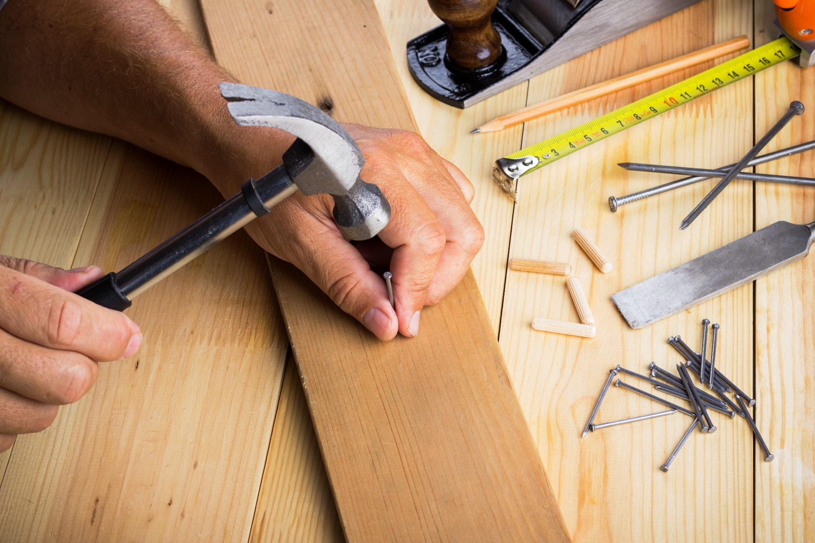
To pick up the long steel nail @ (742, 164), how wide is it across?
about 0.2 in
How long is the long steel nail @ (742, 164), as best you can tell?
about 3.6 in
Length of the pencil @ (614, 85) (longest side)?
about 6.5 in
